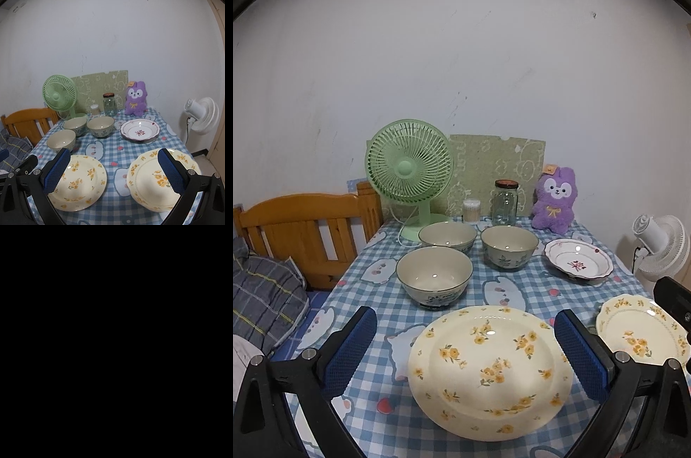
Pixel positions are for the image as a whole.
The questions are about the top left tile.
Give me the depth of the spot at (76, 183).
25.1cm.
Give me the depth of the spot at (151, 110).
69.5cm.
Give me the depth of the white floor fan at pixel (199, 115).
55.1cm.
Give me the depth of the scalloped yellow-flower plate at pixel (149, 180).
23.8cm.
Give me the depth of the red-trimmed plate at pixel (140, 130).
48.3cm.
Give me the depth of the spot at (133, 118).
62.0cm.
